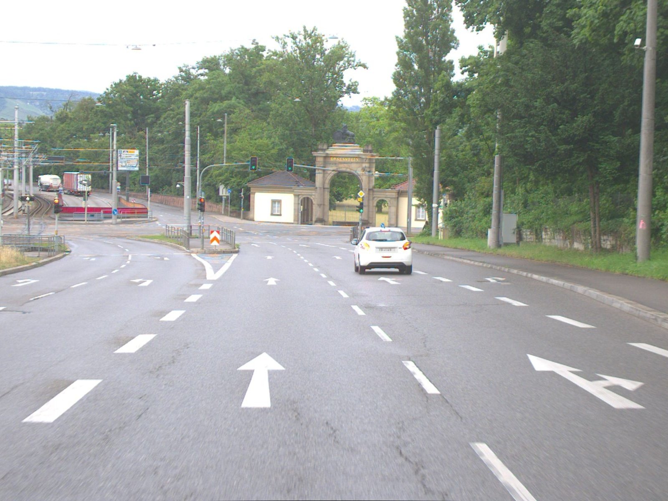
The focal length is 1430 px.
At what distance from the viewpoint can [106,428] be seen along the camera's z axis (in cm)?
1097

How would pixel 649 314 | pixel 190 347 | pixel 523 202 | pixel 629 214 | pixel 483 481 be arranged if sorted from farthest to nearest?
pixel 523 202
pixel 629 214
pixel 649 314
pixel 190 347
pixel 483 481

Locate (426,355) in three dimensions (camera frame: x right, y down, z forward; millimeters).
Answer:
(1135, 1278, 17539)

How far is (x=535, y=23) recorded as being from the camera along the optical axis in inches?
2466

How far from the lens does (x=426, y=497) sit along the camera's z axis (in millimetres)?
8315

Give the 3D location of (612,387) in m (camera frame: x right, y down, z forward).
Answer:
(2.77, 1.35, 14.24)

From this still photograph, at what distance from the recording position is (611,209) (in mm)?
51050

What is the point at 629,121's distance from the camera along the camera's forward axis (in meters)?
49.5

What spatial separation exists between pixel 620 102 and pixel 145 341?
33443 millimetres

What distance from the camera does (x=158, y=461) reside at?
31.4ft

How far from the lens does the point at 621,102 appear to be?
4983 centimetres

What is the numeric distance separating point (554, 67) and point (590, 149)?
315cm

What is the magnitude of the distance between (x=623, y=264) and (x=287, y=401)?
31.1 metres

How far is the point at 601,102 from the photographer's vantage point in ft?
163

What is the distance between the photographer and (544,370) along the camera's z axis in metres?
15.8

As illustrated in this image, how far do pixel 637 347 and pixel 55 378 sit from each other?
26.9 feet

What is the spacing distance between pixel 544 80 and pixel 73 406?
39384 millimetres

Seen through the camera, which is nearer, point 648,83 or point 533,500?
point 533,500

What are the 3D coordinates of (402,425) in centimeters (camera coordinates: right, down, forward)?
(54, 137, 1130)

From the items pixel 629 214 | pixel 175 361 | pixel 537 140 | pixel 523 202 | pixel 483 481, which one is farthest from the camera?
pixel 523 202

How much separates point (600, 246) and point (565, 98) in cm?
852

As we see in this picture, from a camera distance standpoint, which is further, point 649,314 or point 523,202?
point 523,202

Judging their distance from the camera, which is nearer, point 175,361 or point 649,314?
point 175,361
